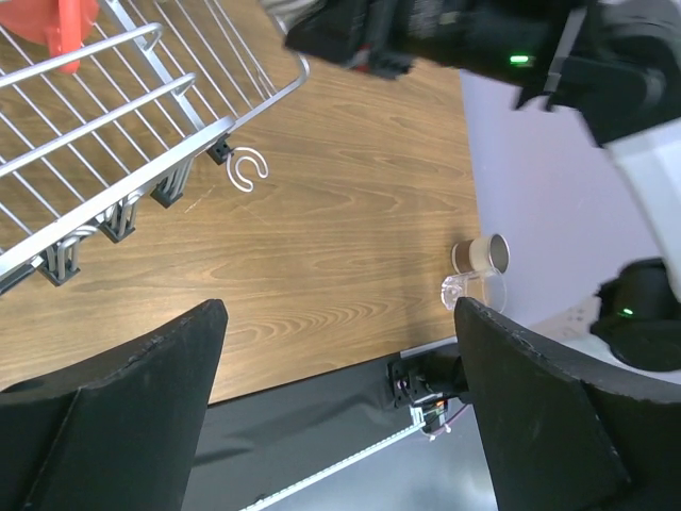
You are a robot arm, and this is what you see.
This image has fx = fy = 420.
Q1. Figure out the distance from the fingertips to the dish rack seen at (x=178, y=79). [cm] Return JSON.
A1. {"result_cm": 17.8}

